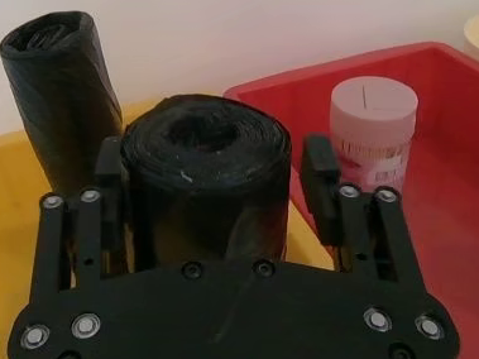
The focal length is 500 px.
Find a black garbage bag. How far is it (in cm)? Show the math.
Position in the image: (53, 61)
Edges: (22, 116), (110, 87)
Size in the image = sqrt((110 - 22)**2 + (116 - 87)**2) = 93 px
True size ~ 3.9 cm
Distance from the camera = focal length * true size / size in the image = 500 * 3.9 / 93 = 21.0 cm
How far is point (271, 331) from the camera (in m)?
0.101
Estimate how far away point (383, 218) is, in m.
0.142
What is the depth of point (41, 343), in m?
0.100
